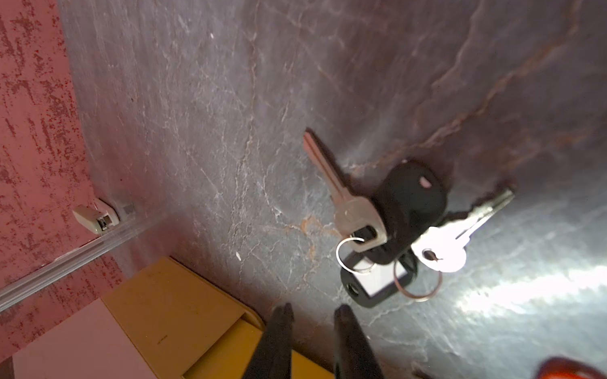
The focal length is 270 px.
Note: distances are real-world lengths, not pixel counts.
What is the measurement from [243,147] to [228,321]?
15.2 cm

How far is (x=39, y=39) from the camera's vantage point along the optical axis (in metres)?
0.290

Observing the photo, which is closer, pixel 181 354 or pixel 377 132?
pixel 377 132

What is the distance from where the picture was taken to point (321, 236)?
0.142m

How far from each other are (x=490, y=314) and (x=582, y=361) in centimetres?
2.5

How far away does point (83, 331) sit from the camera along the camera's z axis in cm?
27.1

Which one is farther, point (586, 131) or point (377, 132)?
point (377, 132)

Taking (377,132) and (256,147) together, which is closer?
(377,132)

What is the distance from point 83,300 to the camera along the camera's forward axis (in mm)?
731

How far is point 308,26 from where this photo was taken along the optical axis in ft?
0.312

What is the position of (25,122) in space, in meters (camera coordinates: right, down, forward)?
(-0.363, -0.083, 0.357)

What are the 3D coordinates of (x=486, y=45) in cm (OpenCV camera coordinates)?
(4.7, -3.4, 6.6)

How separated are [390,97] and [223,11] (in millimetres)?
86

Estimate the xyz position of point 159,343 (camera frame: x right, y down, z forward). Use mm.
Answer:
(-118, 116, 235)

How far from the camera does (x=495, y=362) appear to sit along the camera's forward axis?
107 mm

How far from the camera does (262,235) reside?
182mm

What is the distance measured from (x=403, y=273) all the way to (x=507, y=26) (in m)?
0.087

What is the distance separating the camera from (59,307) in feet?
2.314

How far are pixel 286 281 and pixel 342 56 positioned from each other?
0.459ft

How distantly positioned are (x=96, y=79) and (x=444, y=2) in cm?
31.3

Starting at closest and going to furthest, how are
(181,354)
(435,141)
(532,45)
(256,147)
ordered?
(532,45), (435,141), (256,147), (181,354)

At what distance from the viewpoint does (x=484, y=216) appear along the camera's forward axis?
8.5 cm

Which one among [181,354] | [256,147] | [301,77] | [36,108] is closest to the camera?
[301,77]
